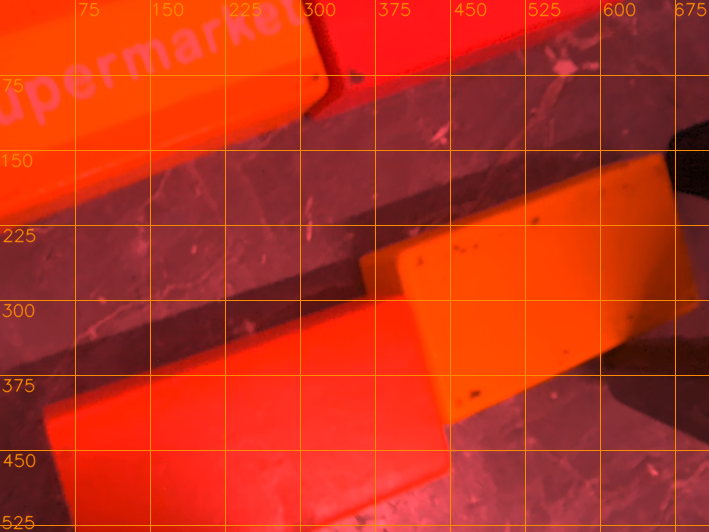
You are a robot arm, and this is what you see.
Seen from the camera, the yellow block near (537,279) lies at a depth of 11.8cm.
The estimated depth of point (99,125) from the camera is 8.1cm.
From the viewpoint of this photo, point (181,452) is 8.2cm away.
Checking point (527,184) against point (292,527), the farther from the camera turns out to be point (527,184).
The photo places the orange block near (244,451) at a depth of 8.7cm.
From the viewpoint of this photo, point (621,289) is 12.8cm away.
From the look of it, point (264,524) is 8.8cm from the camera.
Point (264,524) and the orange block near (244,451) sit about 1.1cm from each other.
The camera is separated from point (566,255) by 12.2cm.
